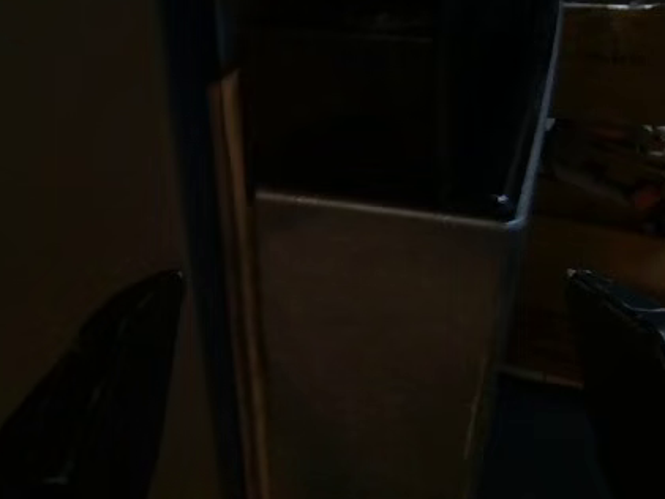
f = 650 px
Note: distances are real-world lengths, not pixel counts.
**Between the point at (109, 133) and the point at (466, 417), what's the distance?**
9.9 cm

**Please report the distance between the lens and the point at (109, 133).**
13.1 cm

**How far back from the lens is the point at (98, 206)?**
14.1 cm

**Please tell me the depth of the point at (357, 474) as seen from the camera.**
16.4 cm

**How far away from the viewer does the point at (62, 41) sit?**
12.5 cm

**What's the z-distance of the point at (466, 417) from the camera?**
14.4 cm

**Please tell me whether the point at (24, 139) or the point at (605, 18) is farther from the camera.**
the point at (605, 18)

